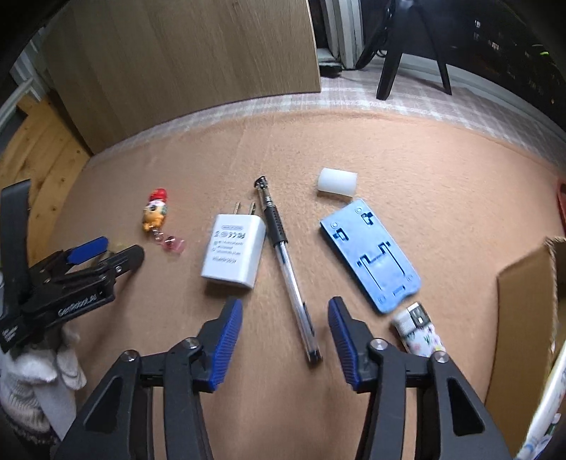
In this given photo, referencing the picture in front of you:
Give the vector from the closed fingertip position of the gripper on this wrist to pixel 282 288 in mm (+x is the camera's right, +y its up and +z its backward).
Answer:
(-2, 7, -18)

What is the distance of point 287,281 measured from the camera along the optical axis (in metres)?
0.142

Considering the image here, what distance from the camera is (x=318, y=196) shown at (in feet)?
0.553

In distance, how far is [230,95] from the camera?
25.5 cm

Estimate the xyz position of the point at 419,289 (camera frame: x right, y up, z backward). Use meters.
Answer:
(0.092, -0.030, -0.125)

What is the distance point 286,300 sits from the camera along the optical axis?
0.143 meters

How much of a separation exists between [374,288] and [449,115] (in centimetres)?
25.8

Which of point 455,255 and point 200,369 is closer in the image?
point 200,369

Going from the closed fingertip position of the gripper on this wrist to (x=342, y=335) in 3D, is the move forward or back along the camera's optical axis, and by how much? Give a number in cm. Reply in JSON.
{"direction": "back", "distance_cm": 4.2}

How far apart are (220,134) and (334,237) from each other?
18.8 centimetres

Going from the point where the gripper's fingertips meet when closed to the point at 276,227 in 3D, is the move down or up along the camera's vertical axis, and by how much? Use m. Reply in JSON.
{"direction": "up", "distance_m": 0.049}

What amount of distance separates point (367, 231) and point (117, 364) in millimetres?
158

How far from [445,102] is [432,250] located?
0.252 m

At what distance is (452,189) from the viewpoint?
14.5cm

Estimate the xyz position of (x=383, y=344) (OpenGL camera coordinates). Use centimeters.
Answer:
(3.9, -3.9, -7.3)

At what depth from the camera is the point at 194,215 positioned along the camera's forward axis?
18.9cm

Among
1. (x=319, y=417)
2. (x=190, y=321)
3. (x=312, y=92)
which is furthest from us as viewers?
(x=312, y=92)

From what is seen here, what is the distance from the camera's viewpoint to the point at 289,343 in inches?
5.17

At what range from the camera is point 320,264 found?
147 millimetres

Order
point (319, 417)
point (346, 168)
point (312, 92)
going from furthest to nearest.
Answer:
point (312, 92) → point (346, 168) → point (319, 417)

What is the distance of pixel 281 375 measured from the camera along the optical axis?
12.3 centimetres

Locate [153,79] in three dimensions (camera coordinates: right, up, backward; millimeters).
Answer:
(-208, 263, -224)

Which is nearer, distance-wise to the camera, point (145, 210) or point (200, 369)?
point (200, 369)

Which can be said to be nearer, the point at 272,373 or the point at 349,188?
the point at 272,373

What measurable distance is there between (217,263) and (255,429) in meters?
0.121

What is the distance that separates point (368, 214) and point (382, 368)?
0.109m

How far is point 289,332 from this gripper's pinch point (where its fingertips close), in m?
0.021
